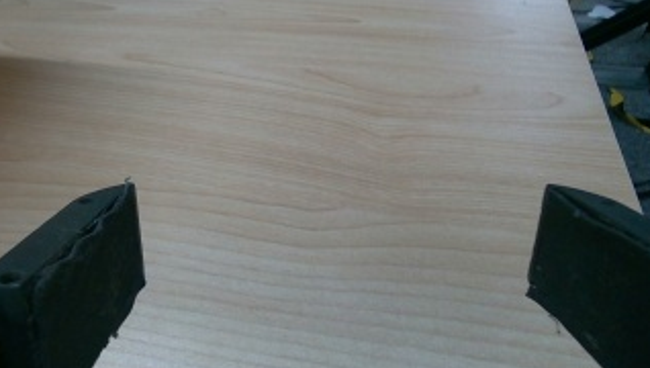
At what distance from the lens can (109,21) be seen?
29.3cm

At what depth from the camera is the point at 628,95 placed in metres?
1.243

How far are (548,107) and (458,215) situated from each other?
0.305 ft

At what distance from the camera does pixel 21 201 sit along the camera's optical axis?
19.8 centimetres

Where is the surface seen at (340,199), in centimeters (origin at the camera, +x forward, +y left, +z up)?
(20.2, -0.7, -0.7)

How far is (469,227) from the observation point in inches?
7.64

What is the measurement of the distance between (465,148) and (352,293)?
0.097 meters

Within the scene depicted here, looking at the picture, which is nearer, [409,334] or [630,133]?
[409,334]

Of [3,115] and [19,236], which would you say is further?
[3,115]

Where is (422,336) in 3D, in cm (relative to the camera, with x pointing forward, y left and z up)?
(16.5, -3.5, -5.5)

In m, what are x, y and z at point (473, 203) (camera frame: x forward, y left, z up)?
(0.202, -0.065, -0.009)

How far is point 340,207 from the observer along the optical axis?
0.655ft

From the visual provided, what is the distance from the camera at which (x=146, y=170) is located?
211 millimetres

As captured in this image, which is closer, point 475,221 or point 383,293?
point 383,293

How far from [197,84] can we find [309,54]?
0.071 meters

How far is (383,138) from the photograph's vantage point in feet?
0.743

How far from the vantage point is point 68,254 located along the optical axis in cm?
6.3

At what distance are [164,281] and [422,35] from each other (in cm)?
21.3

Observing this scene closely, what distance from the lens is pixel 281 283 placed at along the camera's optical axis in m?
0.176

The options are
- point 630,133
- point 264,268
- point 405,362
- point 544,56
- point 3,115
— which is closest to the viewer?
point 405,362

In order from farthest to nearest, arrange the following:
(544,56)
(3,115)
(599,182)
(544,56)
(3,115)
(599,182)

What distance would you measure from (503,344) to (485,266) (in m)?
0.031

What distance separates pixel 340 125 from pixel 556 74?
0.131 metres
